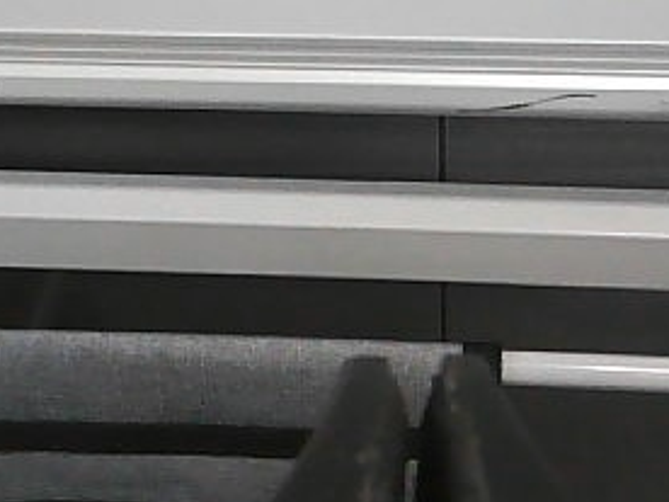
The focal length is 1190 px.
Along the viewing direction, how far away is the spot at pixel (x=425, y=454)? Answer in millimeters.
101
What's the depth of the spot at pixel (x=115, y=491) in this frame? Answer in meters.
0.365
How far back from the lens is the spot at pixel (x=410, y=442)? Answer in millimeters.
102
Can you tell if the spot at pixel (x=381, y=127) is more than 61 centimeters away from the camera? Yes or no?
no
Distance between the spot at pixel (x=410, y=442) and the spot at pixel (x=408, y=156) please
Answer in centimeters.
18.1
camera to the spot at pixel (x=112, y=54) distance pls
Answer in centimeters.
27.2
